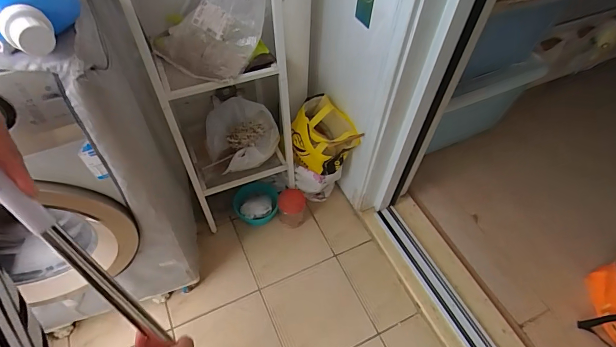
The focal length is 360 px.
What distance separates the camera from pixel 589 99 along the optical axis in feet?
5.564

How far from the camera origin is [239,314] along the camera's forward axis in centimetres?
119.7

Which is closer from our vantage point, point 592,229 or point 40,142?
point 40,142

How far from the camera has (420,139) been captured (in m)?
1.150

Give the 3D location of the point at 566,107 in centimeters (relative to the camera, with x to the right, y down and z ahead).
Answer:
(124.0, -31.8, 172.3)

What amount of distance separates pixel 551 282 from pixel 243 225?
3.766 ft

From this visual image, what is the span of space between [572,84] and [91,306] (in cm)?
225.2

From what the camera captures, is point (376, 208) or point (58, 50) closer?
point (58, 50)

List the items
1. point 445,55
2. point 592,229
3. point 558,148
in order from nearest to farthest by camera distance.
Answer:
point 445,55
point 592,229
point 558,148

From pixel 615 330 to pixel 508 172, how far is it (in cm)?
68.0

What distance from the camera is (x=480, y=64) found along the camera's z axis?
139.2 cm

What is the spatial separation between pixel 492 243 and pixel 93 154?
4.483 feet

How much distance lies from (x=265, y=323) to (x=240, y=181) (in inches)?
18.85

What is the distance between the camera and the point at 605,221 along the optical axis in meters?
1.412

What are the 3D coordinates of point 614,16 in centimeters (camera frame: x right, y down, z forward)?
(145.6, -74.7, 170.5)

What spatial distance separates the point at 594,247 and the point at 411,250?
27.30 inches

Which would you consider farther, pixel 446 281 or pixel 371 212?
pixel 371 212

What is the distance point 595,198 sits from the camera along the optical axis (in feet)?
4.814

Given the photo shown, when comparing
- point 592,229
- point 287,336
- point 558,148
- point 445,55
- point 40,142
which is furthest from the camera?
point 558,148

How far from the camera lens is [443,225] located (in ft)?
4.669

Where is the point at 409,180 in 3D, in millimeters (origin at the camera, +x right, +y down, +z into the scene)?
(400, 29, 1414)

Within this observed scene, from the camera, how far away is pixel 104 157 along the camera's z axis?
2.066ft

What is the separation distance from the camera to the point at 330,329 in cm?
118.4
